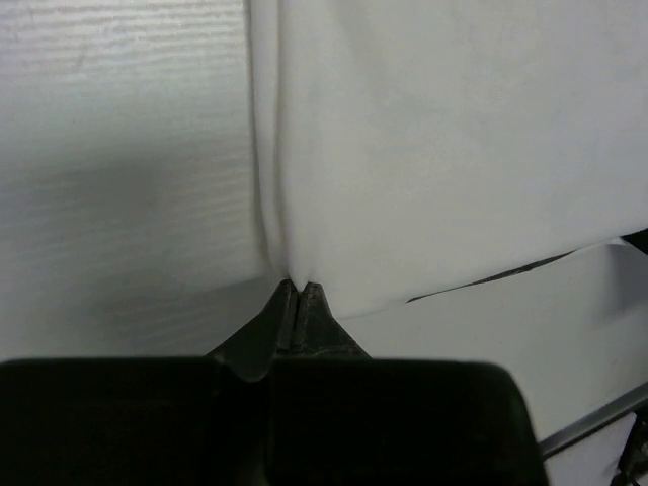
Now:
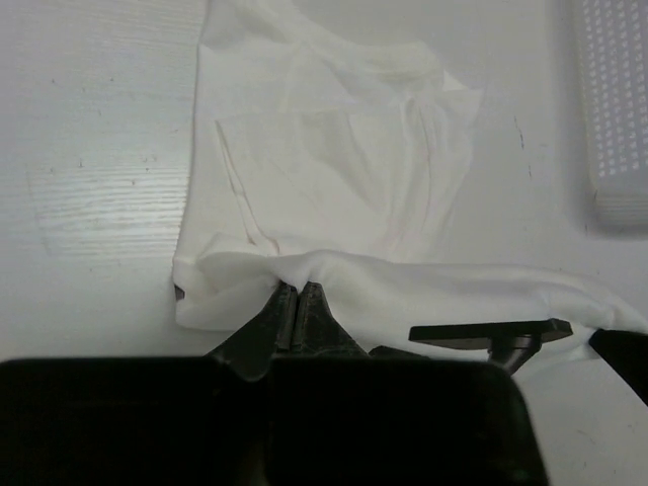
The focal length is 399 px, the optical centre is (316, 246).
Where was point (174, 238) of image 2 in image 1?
out of view
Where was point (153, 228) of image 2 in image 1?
out of view
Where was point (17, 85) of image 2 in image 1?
out of view
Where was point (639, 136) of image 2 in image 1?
out of view
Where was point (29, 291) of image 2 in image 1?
out of view
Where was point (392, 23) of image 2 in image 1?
out of view
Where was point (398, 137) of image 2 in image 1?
out of view
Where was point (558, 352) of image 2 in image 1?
out of view
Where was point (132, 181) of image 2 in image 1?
out of view
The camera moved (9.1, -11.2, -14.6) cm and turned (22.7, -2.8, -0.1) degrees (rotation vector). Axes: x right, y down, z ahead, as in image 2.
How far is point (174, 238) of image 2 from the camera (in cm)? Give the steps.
Match in image 1: out of view, so can't triangulate
Estimated depth ≈ 29.4 cm
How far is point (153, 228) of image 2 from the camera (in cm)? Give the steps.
Match in image 1: out of view, so can't triangulate
Estimated depth ≈ 29.0 cm
